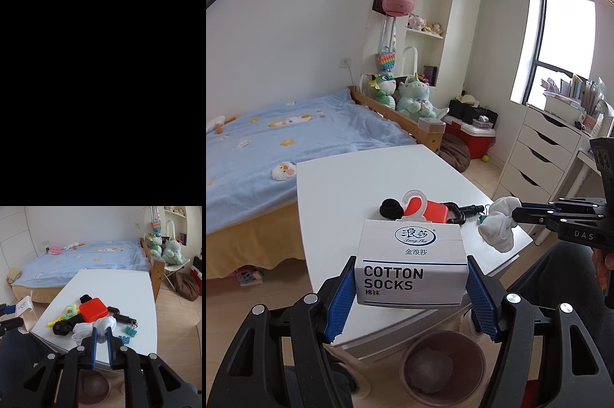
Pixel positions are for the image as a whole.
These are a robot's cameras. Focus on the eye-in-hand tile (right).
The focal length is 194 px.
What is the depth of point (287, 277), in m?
0.636
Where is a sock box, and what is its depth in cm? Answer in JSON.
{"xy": [410, 267], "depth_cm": 10.2}
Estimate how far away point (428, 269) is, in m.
0.102
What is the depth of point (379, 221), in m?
0.126
